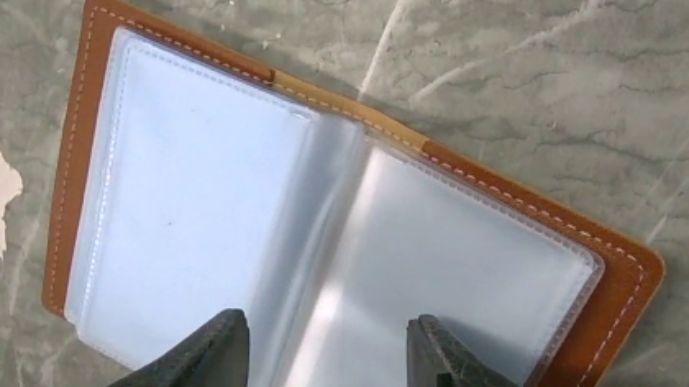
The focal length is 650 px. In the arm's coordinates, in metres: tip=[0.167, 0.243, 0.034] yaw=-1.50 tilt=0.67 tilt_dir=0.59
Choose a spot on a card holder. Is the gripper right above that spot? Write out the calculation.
Card holder: pixel (192, 204)
Spot straight below the gripper: (365, 293)
Error right in the picture ≈ -0.049 m
Error up in the picture ≈ 0.019 m
Picture right, in the arm's axes = (cos(yaw), sin(yaw)) = (cos(-1.50), sin(-1.50)) = (0.071, -0.997)
Picture up, in the arm's axes = (-sin(yaw), cos(yaw)) = (0.997, 0.071)
Move = error right × picture right + error up × picture up = -0.049 × (0.071, -0.997) + 0.019 × (0.997, 0.071) = (0.015, 0.050) m
Goal = tip + move = (0.167, 0.243) + (0.015, 0.050) = (0.182, 0.293) m
Length of the move = √(0.015² + 0.050²) = 0.052 m
Lined up (within 0.02 m)? 0.052 ≥ 0.02, so no
